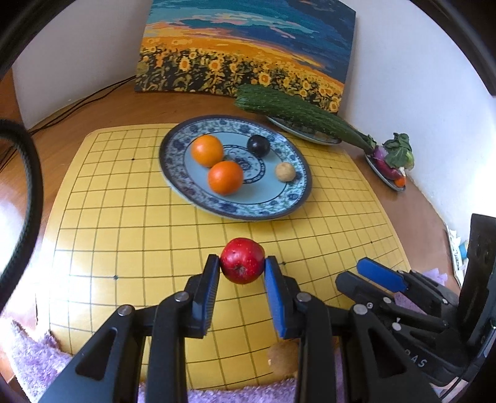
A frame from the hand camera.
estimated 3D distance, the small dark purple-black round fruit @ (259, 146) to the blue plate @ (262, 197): 0.07 meters
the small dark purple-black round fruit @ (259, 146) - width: 0.03 meters
